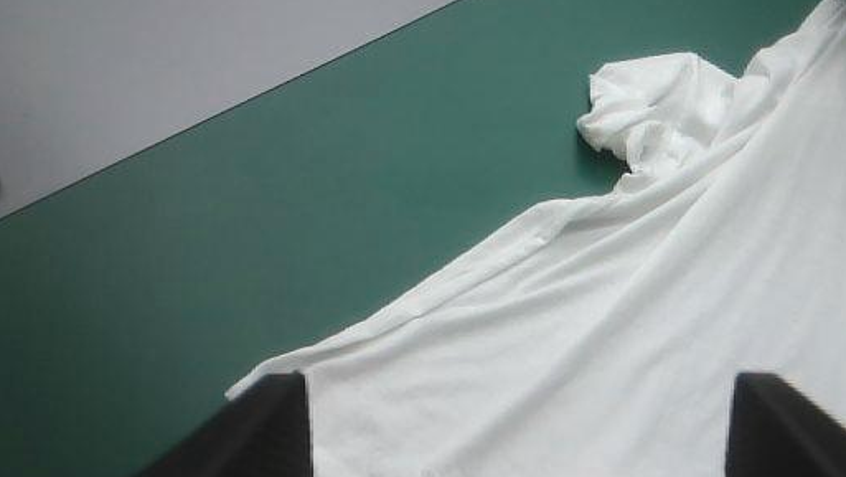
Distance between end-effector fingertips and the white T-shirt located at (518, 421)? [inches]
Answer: 16.6 inches
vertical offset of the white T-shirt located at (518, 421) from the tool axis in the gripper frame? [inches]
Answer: down 9.5 inches
